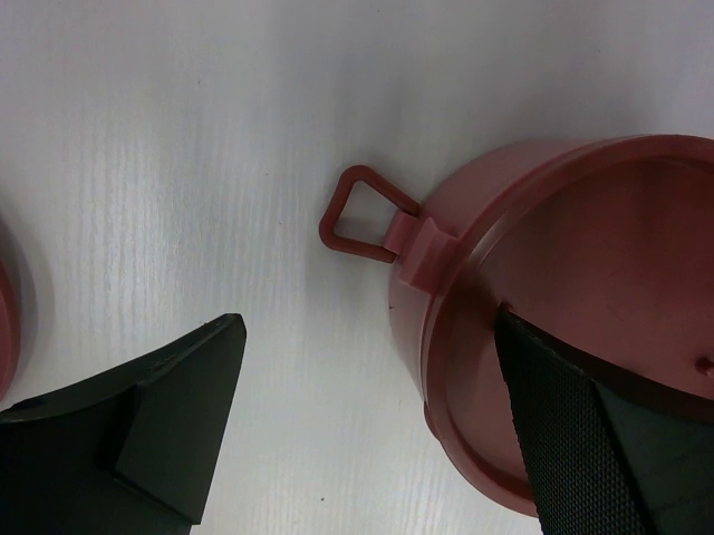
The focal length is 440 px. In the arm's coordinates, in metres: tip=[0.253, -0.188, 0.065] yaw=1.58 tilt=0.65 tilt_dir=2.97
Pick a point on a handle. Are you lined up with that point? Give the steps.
Handle: pixel (336, 242)
Going straight down, the gripper lands at: (350, 281)
Error right in the picture ~ -0.006 m
Error up in the picture ~ 0.020 m
Picture right, in the arm's axes = (cos(yaw), sin(yaw)) = (cos(1.58), sin(1.58)) = (-0.009, 1.000)
Picture up, in the arm's axes = (-sin(yaw), cos(yaw)) = (-1.000, -0.009)
Move = error right * picture right + error up * picture up = -0.006 * (-0.009, 1.000) + 0.020 * (-1.000, -0.009) = (-0.020, -0.006) m
Target = tip + move = (0.253, -0.188) + (-0.020, -0.006) = (0.233, -0.194) m
Distance to move = sqrt((-0.020)**2 + (-0.006)**2) = 0.021 m
Lined up (within 0.02 m)? 0.021 >= 0.02, so no
